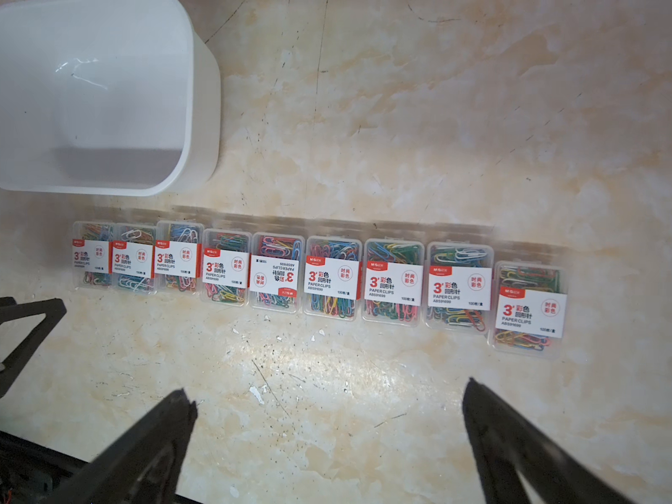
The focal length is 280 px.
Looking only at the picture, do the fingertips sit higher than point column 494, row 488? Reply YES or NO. YES
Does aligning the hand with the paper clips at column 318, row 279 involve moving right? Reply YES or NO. NO
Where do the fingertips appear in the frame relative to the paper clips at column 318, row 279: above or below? below
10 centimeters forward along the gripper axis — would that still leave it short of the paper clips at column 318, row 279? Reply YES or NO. YES
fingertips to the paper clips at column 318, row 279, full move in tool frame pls left: 1.1 centimeters, down: 5.4 centimeters, forward: 15.5 centimeters
